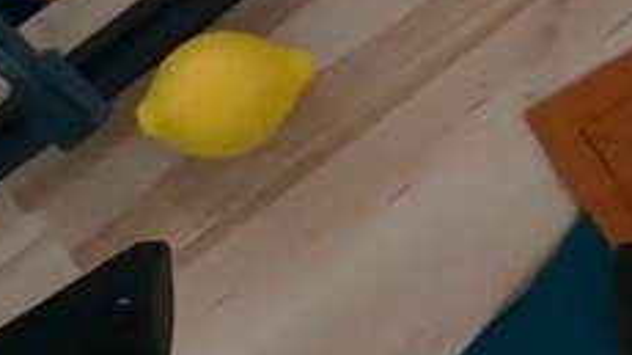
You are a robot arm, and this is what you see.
the small yellow lemon-shaped toy grip opening - 45 millimeters
distance camera to the small yellow lemon-shaped toy - 299 millimeters
